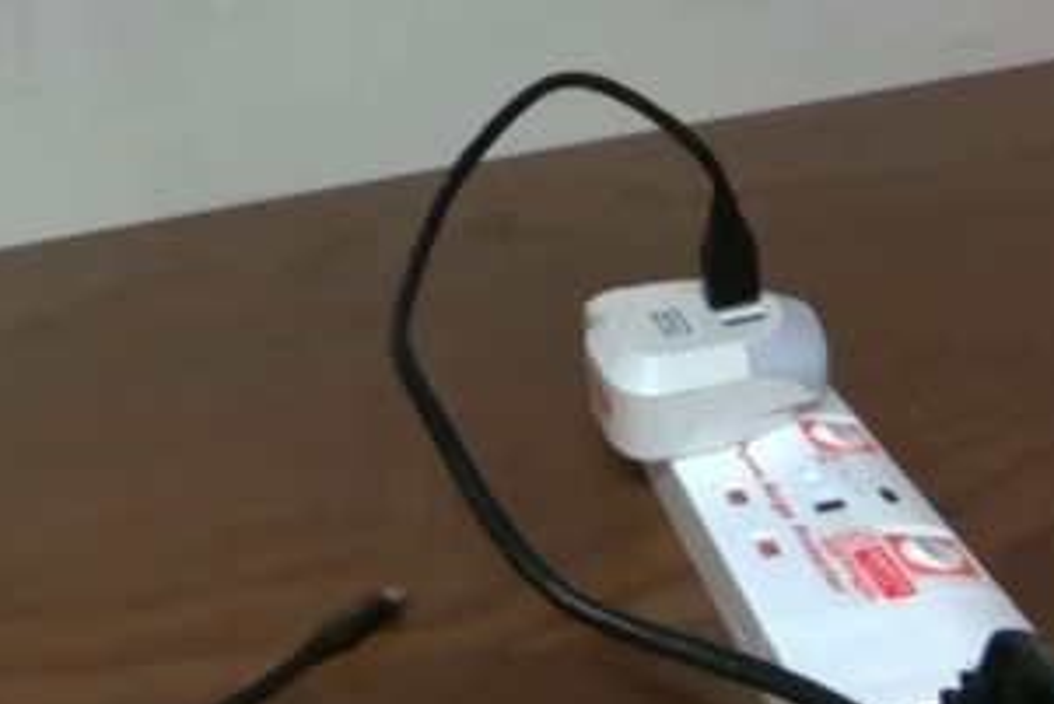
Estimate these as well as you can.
Compared with the power strip located at (856, 593), does the white plug located at (702, 376) have more room between it and the photo's bottom edge?
[1] yes [2] no
Answer: 1
If paint floods the photo upward from the bottom, does the white plug located at (702, 376) stay clear of it longer than the power strip located at (856, 593)?
[1] no [2] yes
Answer: 2
